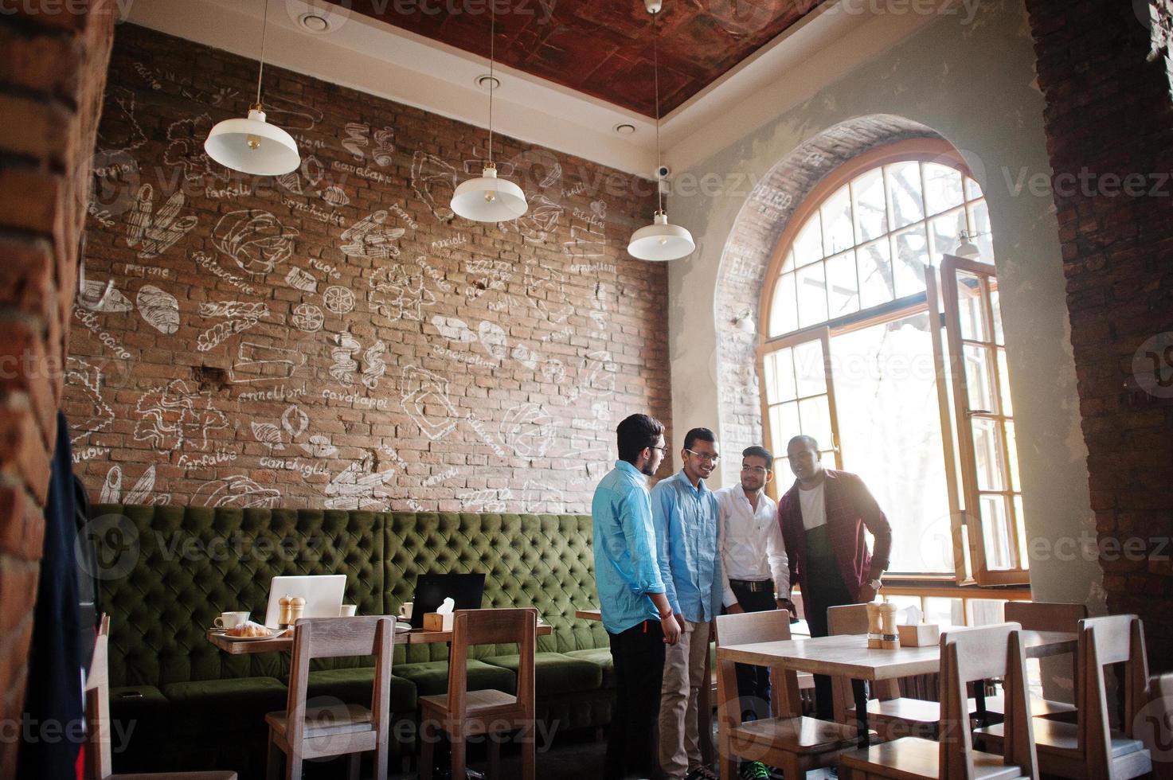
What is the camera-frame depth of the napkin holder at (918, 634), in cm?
292.2
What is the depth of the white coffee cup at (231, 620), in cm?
378.1
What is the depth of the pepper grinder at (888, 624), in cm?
295.3
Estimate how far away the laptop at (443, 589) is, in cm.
417.6
